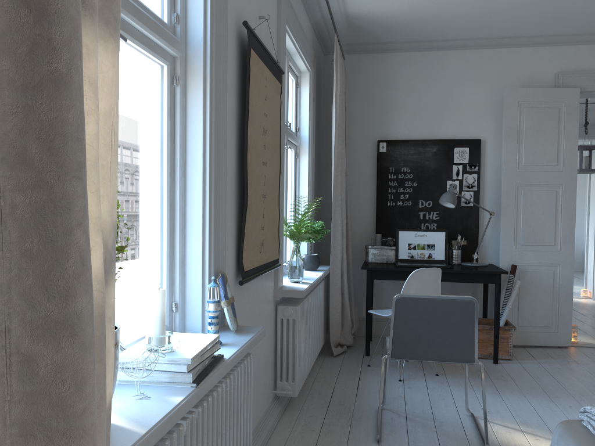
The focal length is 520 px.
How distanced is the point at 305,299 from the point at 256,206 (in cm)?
105

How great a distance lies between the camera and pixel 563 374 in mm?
3907

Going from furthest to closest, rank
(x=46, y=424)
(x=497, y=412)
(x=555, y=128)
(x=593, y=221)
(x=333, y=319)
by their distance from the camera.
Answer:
(x=593, y=221) → (x=555, y=128) → (x=333, y=319) → (x=497, y=412) → (x=46, y=424)

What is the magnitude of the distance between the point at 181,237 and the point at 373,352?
2584 millimetres

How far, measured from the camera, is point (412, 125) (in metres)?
4.93

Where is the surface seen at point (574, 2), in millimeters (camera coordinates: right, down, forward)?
(2096, -1737, 3892)

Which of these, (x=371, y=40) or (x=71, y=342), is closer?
(x=71, y=342)

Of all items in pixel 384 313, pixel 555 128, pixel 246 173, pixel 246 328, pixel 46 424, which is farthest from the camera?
pixel 555 128

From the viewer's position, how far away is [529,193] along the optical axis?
4635mm

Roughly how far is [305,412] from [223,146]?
1.84 metres

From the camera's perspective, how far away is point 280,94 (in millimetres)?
2948

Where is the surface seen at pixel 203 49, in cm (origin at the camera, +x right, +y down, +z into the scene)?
(-34, -65, 184)

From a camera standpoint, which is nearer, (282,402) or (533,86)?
(282,402)

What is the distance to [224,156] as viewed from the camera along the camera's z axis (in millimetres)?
2017

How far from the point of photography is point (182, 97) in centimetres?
184

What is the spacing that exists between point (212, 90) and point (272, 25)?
1178mm

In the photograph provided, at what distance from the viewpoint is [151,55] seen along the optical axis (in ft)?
5.47

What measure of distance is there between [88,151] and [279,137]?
2.28m

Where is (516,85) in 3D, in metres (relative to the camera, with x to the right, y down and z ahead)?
(2.02, -1.35, 4.75)

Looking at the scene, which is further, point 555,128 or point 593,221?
point 593,221

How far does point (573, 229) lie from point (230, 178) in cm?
371

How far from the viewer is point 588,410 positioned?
1674mm

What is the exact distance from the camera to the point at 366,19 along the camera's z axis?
429 centimetres
